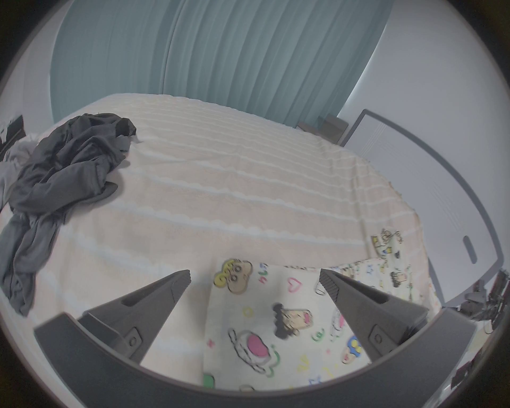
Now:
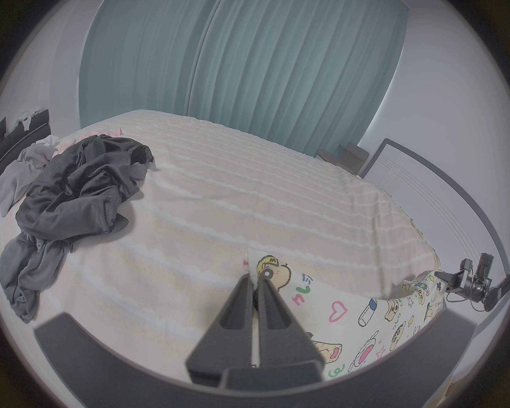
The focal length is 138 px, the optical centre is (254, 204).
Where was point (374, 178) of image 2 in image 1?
[353, 147]
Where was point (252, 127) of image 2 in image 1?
[230, 101]
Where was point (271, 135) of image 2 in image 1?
[250, 108]
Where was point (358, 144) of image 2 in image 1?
[338, 115]
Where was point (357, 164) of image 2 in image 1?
[337, 134]
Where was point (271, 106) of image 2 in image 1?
[248, 80]
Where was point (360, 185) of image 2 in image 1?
[339, 151]
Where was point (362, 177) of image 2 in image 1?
[342, 146]
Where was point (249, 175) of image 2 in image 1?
[230, 141]
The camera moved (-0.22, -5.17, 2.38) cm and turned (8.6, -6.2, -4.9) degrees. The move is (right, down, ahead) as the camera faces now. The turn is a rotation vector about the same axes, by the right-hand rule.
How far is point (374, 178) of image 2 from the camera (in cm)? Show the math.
Match in image 1: (353, 147)
Lens distortion: too large to triangulate
Estimated depth ≈ 90.3 cm
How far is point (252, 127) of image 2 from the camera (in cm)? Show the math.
Match in image 1: (230, 101)
Lens distortion: too large to triangulate
Estimated depth ≈ 114.7 cm
